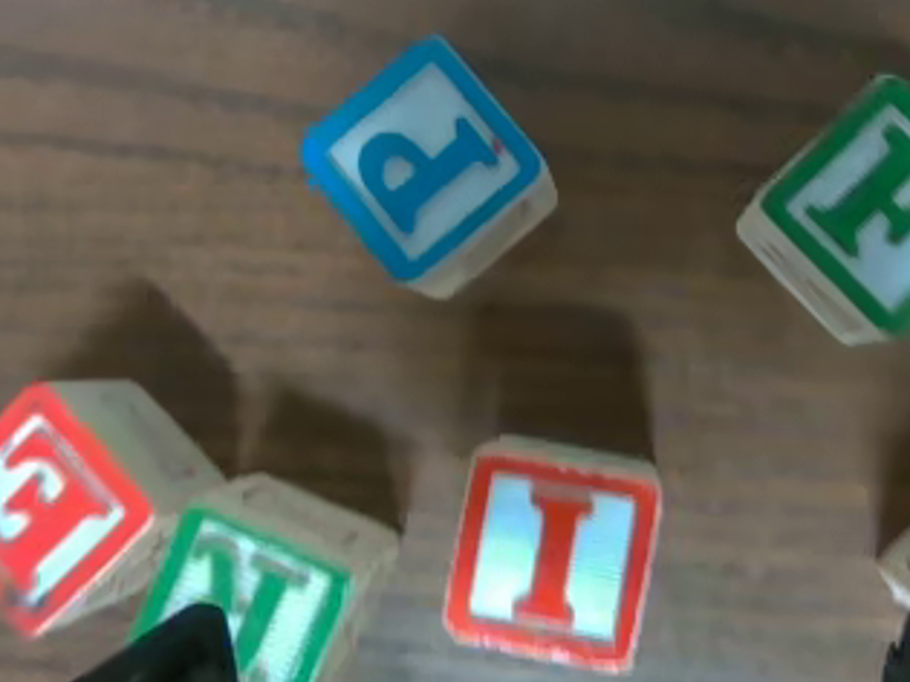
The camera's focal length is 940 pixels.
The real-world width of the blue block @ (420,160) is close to 29 mm.
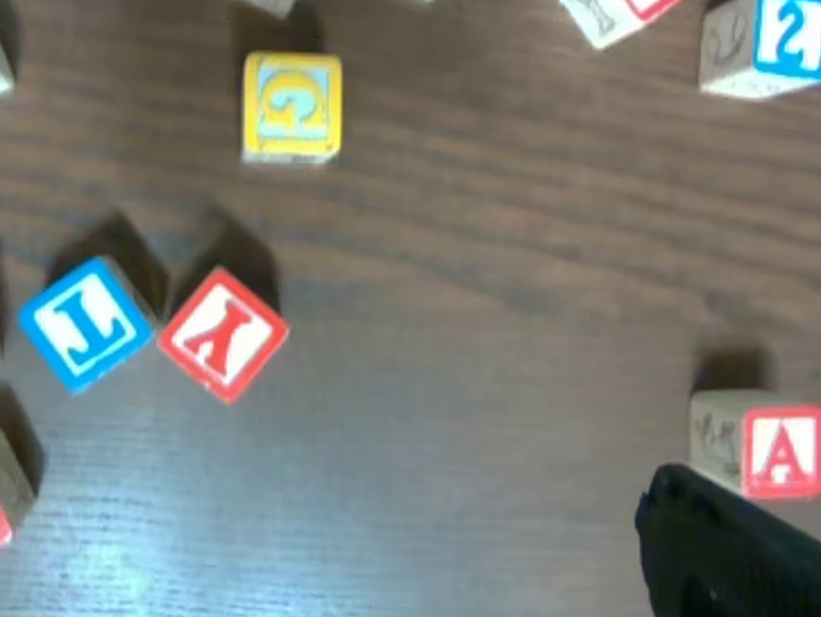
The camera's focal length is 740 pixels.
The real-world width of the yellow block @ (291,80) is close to 29 mm.
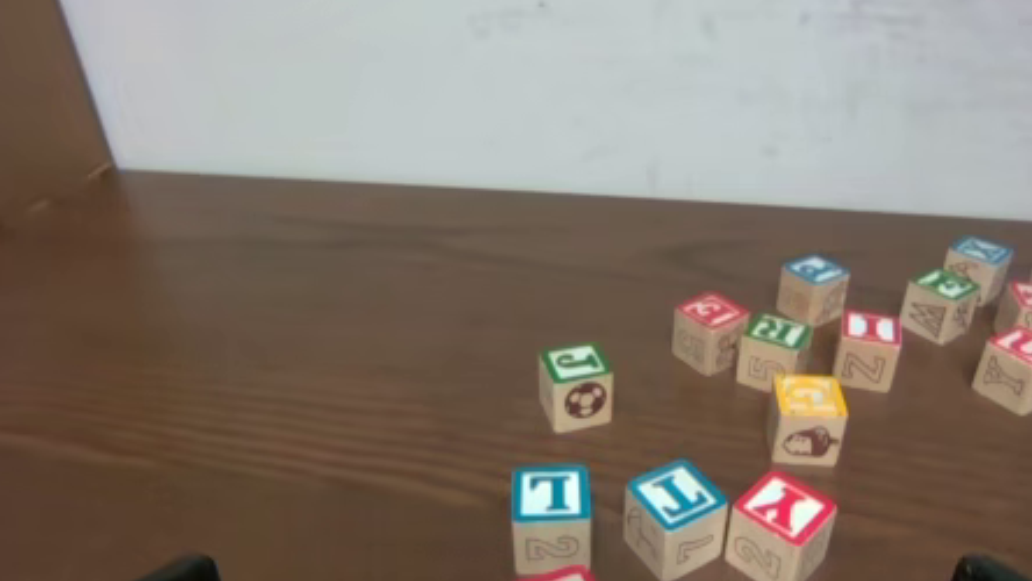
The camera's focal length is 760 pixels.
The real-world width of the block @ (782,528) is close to 37 mm.
